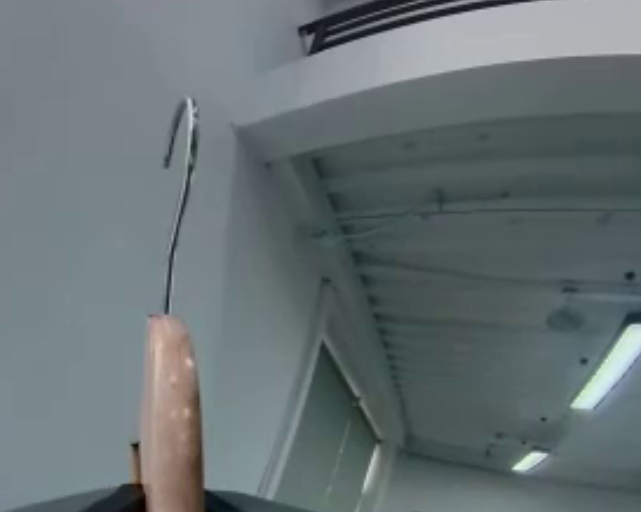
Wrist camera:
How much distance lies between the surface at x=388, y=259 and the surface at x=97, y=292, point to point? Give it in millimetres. 1874 millimetres
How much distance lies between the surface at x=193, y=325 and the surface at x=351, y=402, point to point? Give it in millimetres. 2803 millimetres
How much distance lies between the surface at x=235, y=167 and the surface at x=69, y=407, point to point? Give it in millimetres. 1111 millimetres
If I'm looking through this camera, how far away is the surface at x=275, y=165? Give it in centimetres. 168.3 centimetres
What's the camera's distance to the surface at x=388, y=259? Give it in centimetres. 237.4 centimetres
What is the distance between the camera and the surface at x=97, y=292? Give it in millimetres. 777 millimetres
